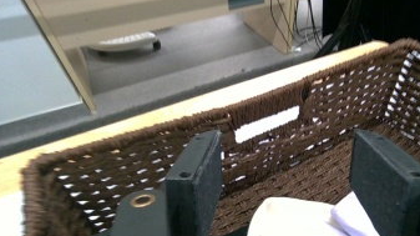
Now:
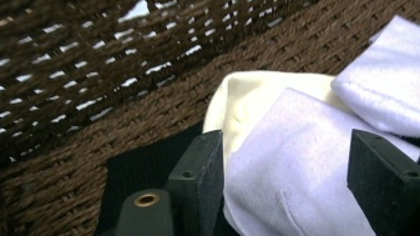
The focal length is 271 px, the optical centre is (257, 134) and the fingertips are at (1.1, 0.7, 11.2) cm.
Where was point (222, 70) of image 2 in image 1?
[259, 193]
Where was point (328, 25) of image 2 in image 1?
[330, 169]
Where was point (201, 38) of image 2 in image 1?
[247, 171]
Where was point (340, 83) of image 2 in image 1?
[336, 211]
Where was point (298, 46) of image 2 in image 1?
[310, 182]
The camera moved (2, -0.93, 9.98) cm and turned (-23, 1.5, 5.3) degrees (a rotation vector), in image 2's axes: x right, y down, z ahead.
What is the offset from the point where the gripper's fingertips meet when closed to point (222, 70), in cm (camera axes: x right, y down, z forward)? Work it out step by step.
In image 1: (259, 193)
Lens distortion: small
Corrected for the turn = (259, 193) rotated by (23, -1.5, -5.3) degrees = (252, 83)
Parallax in x = 252 - 222 = 30 px
Pixels from centre = 252 - 257 = -5 px
Depth = (focal length * move right - pixels from centre * move ahead) / parallax = (271 * 2 - (-5) * 9.98) / 30 = (542 - (-49.9)) / 30 = 591.9 / 30 = 19.7 cm
Right of the camera = (x - centre x) * depth / focal length = (222 - 257) * 19.7 / 271 = -2.5 cm
Down from the camera = (y - centre y) * depth / focal length = (70 - 134) * 19.7 / 271 = -4.7 cm
From the fingertips = (right, down, depth) - fingertips = (-2.5, -4.7, 19.7) - (1.1, 0.7, 11.2) = (-3.6, -5.4, 8.5) cm
Would the fingertips close on that exact spot? no
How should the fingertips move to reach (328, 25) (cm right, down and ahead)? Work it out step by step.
In image 1: (330, 169)
Lens distortion: small
Corrected for the turn = (330, 169) rotated by (23, -1.5, -5.3) degrees = (323, 51)
Parallax in y = 51 - 25 = 26 px
Pixels from centre = 51 - 134 = -83 px
Depth = (focal length * move down - pixels from centre * move ahead) / parallax = (271 * (-0.93) - (-83) * 9.98) / 26 = (-252.03 - (-828.34)) / 26 = 576.31 / 26 = 22.2 cm
Right of the camera = (x - centre x) * depth / focal length = (328 - 257) * 22.2 / 271 = 5.8 cm
Down from the camera = (y - centre y) * depth / focal length = (25 - 134) * 22.2 / 271 = -8.9 cm
From the fingertips = (right, down, depth) - fingertips = (5.8, -8.9, 22.2) - (1.1, 0.7, 11.2) = (4.7, -9.6, 11.0) cm
Would the fingertips close on that exact spot? no
